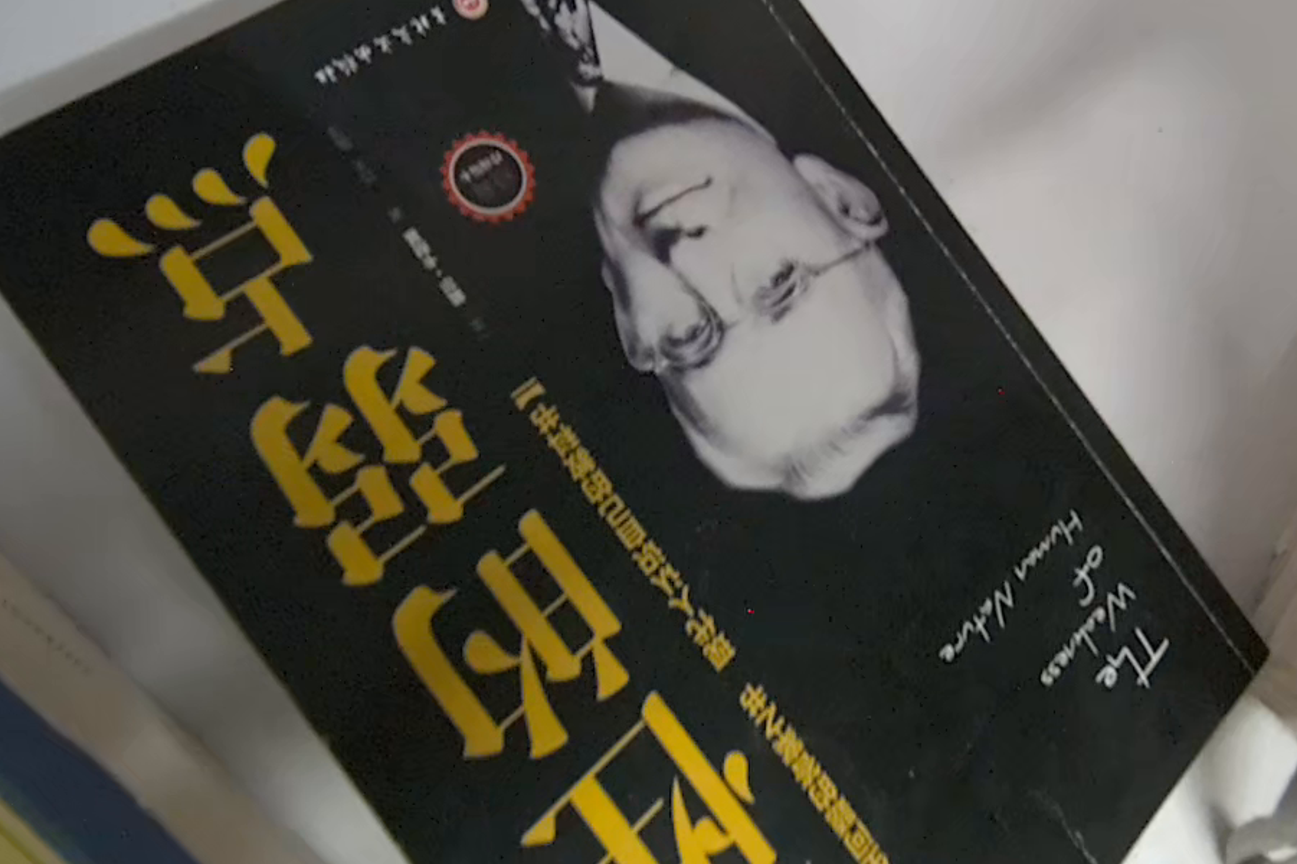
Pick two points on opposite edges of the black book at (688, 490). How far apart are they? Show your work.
Actual size ≈ 14.9 cm
Edges: (330, 751), (993, 270)
Apparent size = √((993 - 330)² + (751 - 270)²) = 819 px
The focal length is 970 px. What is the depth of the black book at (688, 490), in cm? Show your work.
Depth = focal length × actual size / apparent size = 970 × 14.9 / 819 = 17.6 cm
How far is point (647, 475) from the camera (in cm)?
17.4
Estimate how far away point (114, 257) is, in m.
0.153
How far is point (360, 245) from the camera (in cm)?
16.6
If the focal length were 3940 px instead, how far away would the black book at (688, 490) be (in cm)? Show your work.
Depth = focal length × actual size / apparent size = 3940 × 14.9 / 819 = 71.7 cm
